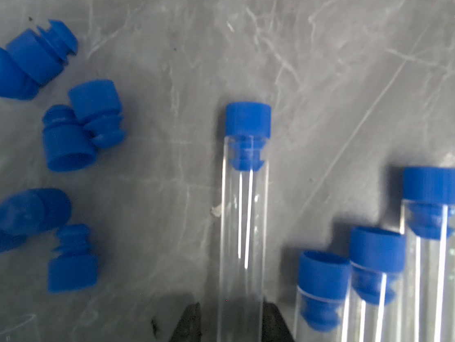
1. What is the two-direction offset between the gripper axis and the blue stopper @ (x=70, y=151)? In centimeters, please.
5.7 to the left; 4.9 up
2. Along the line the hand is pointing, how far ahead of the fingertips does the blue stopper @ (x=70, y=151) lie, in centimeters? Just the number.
2.3
